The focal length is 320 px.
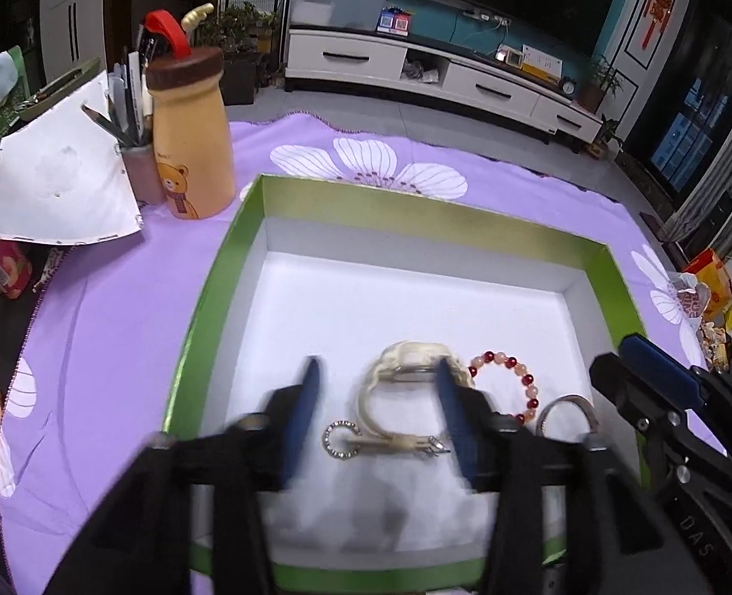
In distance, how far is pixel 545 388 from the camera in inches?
8.06

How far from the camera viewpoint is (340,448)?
0.164 m

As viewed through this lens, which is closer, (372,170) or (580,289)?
(580,289)

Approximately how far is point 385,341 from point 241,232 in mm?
115

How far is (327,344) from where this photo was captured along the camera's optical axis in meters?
0.201

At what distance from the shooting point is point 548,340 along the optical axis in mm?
230

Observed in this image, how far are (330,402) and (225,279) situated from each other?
0.093 m

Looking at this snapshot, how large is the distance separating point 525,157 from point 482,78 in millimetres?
506

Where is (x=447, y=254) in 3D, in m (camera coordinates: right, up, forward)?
(0.060, 0.032, 0.226)

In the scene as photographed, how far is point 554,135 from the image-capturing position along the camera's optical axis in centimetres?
167.9

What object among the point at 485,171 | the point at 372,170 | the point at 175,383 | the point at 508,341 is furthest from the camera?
the point at 485,171

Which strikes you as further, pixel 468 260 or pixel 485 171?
pixel 485 171

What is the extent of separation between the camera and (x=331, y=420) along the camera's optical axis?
0.174m

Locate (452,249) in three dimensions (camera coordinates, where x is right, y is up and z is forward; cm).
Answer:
(6.3, 3.5, 22.1)

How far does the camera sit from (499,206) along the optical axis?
328 millimetres

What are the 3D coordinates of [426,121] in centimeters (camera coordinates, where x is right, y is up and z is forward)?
(31.0, 91.0, 143.0)

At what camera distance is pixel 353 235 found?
0.706 ft

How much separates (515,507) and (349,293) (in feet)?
0.615

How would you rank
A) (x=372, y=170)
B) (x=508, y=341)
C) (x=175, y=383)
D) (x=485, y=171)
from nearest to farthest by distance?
(x=175, y=383)
(x=508, y=341)
(x=372, y=170)
(x=485, y=171)

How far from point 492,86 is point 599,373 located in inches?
72.47

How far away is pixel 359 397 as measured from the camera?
170 mm

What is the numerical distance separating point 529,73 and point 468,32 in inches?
18.48

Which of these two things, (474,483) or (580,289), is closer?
(474,483)
